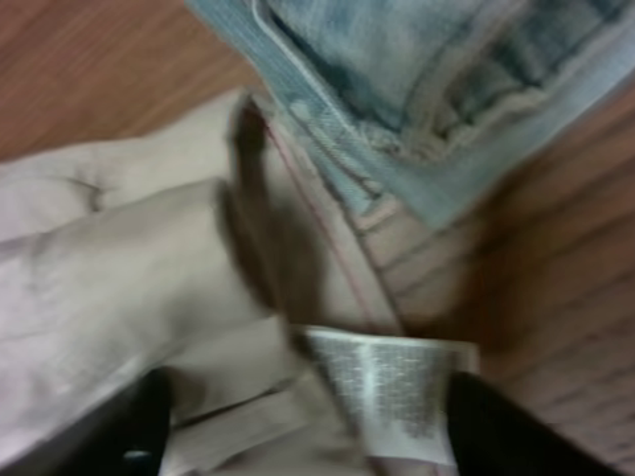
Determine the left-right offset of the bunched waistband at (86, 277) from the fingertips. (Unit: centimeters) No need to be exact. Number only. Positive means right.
-5
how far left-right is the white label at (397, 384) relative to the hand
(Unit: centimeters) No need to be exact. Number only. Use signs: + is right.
2
